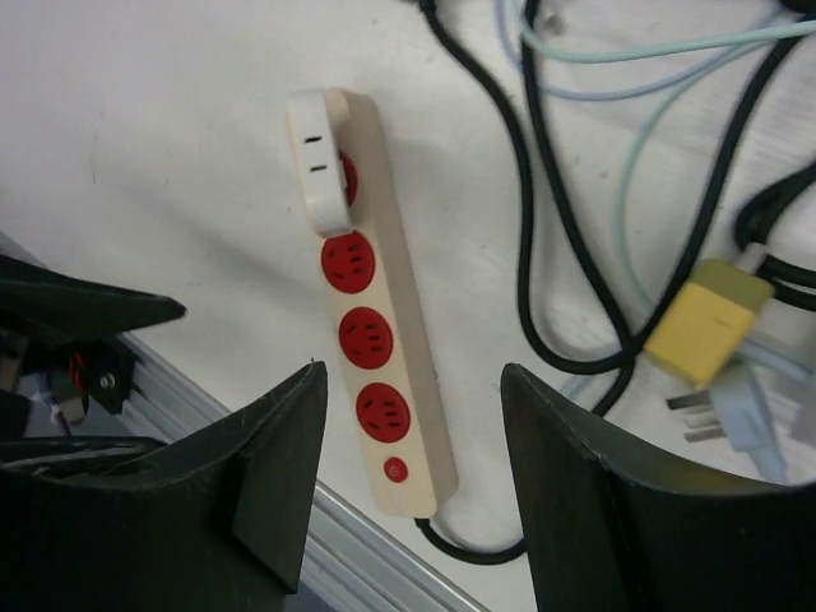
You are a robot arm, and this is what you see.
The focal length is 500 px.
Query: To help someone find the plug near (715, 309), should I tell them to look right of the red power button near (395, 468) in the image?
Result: Yes
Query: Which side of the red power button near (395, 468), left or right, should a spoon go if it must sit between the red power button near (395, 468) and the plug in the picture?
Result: Right
